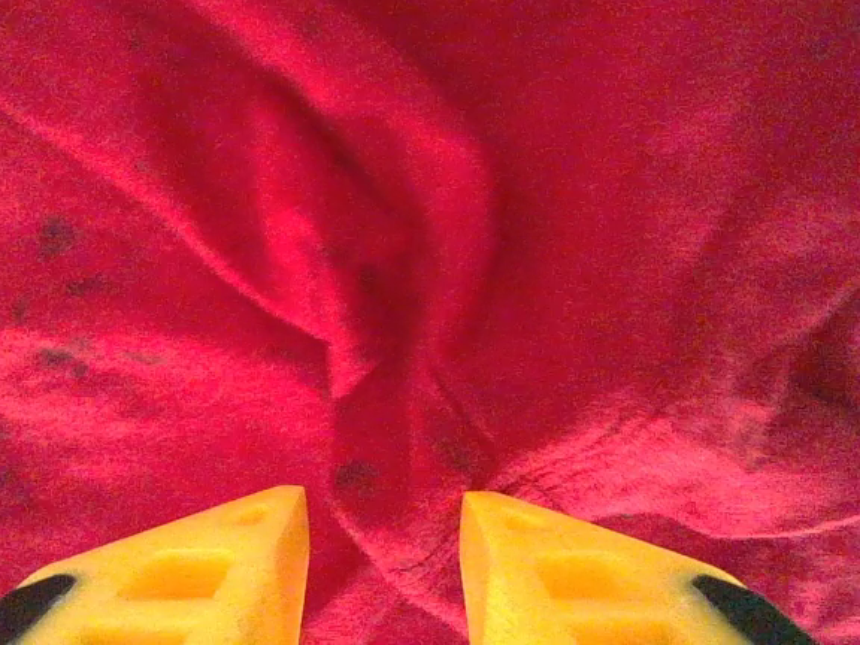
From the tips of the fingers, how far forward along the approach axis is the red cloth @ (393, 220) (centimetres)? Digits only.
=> 3
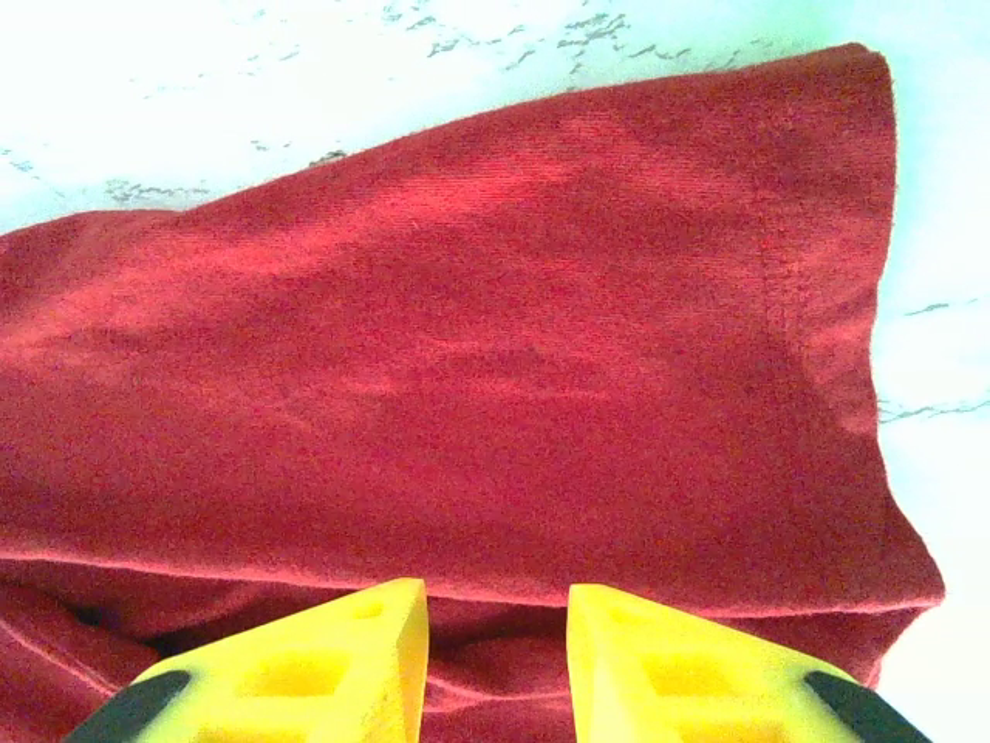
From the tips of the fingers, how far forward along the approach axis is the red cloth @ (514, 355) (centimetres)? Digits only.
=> 6
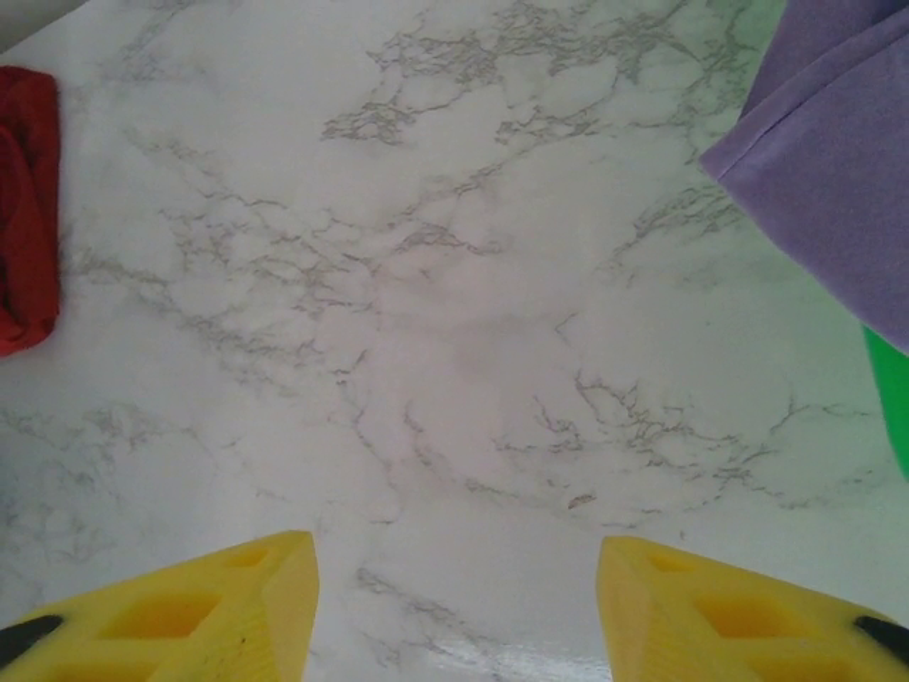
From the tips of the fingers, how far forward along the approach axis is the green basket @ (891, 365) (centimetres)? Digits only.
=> 6
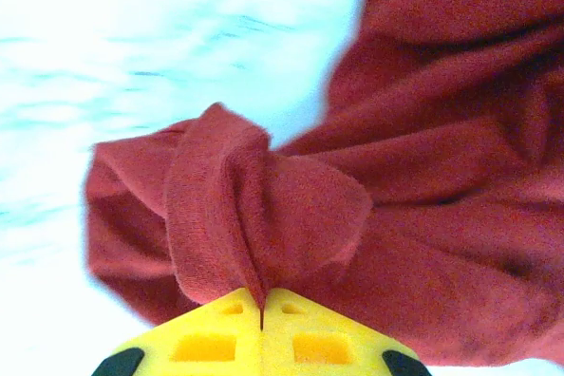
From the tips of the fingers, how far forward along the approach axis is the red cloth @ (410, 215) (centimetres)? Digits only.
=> 7
